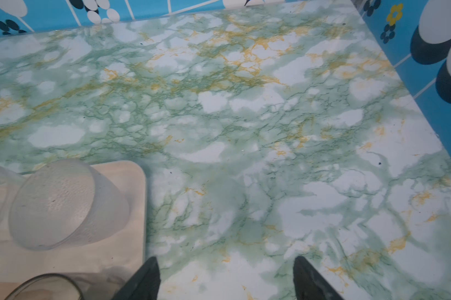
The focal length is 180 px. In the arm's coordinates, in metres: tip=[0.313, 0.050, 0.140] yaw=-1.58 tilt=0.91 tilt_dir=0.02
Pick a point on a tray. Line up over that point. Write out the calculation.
Tray: at (8, 263)
Spot straight below the gripper: (228, 258)
Error right in the picture ~ -0.253 m
Error up in the picture ~ -0.001 m
Picture right, in the arm's axes = (cos(yaw), sin(yaw)) = (cos(-1.58), sin(-1.58)) = (-0.009, -1.000)
Picture up, in the arm's axes = (-sin(yaw), cos(yaw)) = (1.000, -0.009)
Move = error right * picture right + error up * picture up = -0.253 * (-0.009, -1.000) + (-0.001) * (1.000, -0.009) = (0.001, 0.253) m
Target = tip + move = (0.313, 0.050) + (0.001, 0.253) = (0.314, 0.303) m
Distance to move = sqrt(0.001**2 + 0.253**2) = 0.253 m
Lined up before moving (within 0.02 m)? 0.253 >= 0.02, so no
